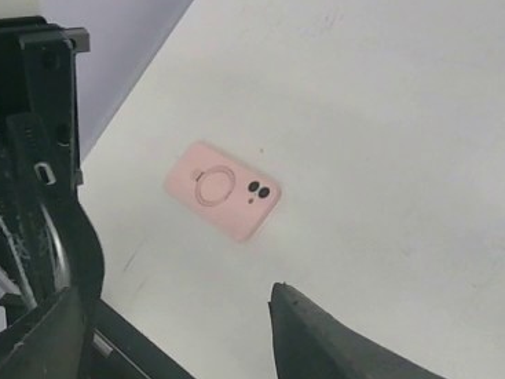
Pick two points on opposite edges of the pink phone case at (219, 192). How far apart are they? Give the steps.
Actual size ≈ 8.1 cm
Opposite edges: (203, 216), (240, 163)
Size in the image = √((240 − 203)² + (216 − 163)²) = 65 px
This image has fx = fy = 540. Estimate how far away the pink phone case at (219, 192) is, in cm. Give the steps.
Distance = focal length × actual size ÷ size in the image = 540 × 8.1 ÷ 65 = 67.3 cm
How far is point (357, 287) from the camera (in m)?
0.536
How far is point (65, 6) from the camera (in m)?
0.817
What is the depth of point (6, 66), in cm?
23.0
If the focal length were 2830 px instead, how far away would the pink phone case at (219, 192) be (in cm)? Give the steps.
Distance = focal length × actual size ÷ size in the image = 2830 × 8.1 ÷ 65 = 352.7 cm
